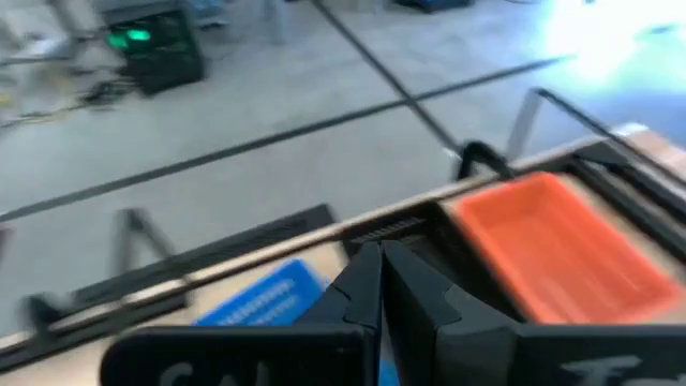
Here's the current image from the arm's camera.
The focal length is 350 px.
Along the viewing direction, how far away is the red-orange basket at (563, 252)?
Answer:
35 cm
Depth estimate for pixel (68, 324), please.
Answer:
39 cm
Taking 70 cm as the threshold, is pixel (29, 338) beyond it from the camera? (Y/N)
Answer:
N
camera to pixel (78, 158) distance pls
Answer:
202 cm
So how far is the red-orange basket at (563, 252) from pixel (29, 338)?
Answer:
57 cm
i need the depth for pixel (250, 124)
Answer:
211 cm
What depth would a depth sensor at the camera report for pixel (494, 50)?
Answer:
254 cm
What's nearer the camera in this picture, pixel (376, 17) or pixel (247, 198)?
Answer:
pixel (247, 198)
